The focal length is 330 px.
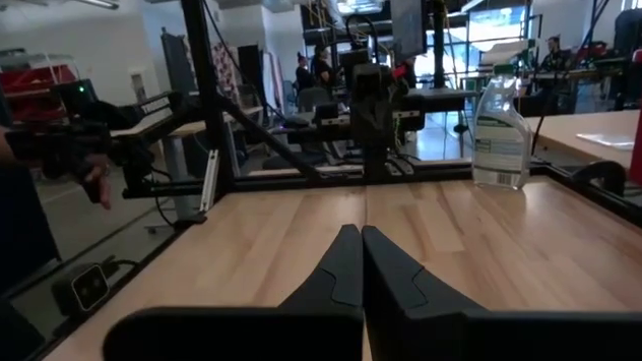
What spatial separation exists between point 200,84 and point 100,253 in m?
2.273

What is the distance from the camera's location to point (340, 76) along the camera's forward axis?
2.173 feet

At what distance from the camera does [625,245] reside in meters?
0.426

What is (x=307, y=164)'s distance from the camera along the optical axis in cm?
78.3

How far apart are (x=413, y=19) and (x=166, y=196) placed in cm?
110.6

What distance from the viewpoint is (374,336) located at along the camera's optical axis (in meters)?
0.082

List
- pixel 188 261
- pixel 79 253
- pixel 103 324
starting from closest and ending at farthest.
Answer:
pixel 103 324, pixel 188 261, pixel 79 253

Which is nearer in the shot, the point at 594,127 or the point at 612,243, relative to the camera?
the point at 612,243

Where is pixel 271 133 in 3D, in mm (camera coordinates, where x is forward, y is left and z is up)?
(784, 116, 110)

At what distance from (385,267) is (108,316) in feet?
1.467

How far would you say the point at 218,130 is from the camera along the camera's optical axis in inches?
30.32

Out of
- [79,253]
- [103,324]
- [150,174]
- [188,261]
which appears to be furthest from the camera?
[79,253]

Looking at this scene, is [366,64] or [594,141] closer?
[366,64]

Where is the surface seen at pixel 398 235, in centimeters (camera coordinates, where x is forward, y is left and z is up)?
(52.0, -12.2, -8.6)

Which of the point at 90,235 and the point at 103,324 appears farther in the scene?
the point at 90,235

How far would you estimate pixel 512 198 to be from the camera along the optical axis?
1.988 feet

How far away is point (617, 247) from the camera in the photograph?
423mm

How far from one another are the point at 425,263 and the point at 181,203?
603 millimetres

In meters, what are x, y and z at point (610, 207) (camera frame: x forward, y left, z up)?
(0.523, -0.466, -0.044)

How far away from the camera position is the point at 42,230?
2.419 meters

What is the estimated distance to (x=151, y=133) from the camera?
82.2 cm

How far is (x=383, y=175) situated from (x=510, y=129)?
0.888ft

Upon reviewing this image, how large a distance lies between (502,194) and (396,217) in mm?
219
